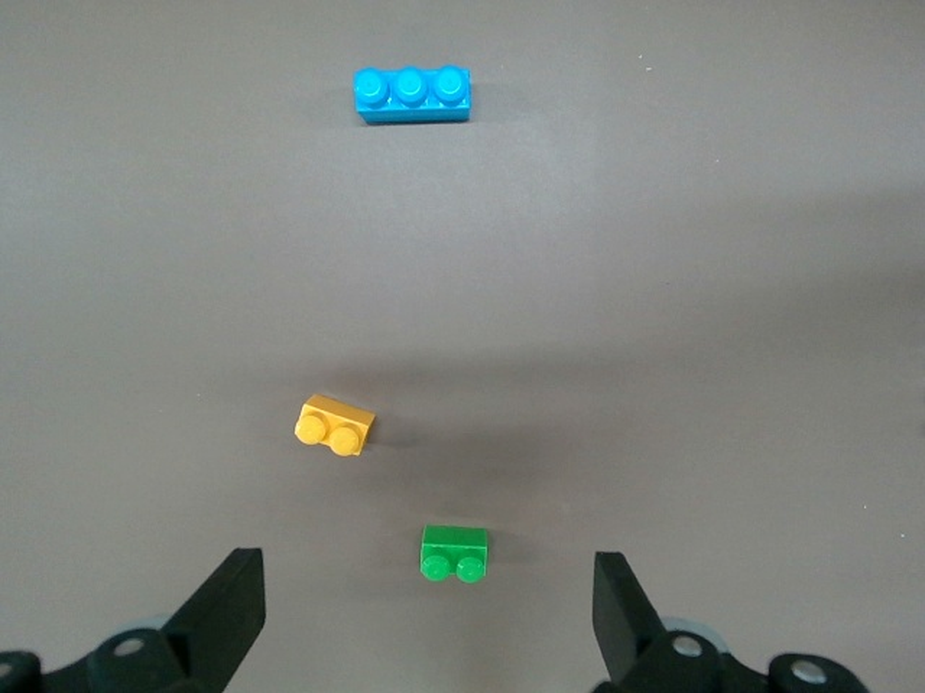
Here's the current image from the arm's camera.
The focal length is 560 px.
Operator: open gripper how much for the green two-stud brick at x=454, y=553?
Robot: 6.3 centimeters
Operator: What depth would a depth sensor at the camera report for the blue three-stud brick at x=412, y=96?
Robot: 44.7 centimeters
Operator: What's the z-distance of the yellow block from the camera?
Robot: 50.1 centimeters
